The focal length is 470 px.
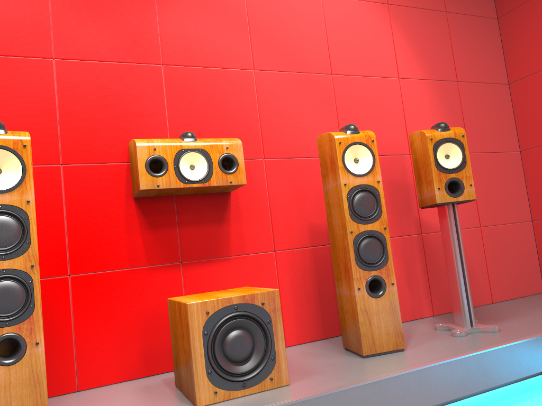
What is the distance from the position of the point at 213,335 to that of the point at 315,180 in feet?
4.04

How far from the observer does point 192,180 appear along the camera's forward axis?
2120 millimetres

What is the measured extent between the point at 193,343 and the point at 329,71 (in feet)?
5.97

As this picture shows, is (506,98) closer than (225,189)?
No

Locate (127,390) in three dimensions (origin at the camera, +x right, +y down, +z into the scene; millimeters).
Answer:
(-597, 782, 1956)

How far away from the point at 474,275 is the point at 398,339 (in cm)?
121

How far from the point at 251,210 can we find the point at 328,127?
70 cm

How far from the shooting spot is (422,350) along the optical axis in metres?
2.05

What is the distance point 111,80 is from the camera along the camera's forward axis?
2.26 metres

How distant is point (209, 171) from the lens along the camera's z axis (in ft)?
7.07

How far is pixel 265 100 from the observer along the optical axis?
2.58 meters

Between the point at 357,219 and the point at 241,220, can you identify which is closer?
the point at 357,219

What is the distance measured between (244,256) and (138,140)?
2.59 feet

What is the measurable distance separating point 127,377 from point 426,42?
2704 mm

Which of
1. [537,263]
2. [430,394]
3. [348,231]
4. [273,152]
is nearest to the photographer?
[430,394]

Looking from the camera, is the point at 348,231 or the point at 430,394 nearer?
the point at 430,394

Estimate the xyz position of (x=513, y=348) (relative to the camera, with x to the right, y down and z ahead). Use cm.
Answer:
(103, 62, 200)

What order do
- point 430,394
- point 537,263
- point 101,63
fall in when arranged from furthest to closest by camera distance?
point 537,263, point 101,63, point 430,394

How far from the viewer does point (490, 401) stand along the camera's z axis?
2.04 metres

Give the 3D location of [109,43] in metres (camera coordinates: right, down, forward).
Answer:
(-0.79, -0.78, 2.28)

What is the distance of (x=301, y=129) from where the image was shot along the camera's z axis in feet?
8.70

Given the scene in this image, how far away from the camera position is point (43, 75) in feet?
7.03

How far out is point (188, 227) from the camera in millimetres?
2315
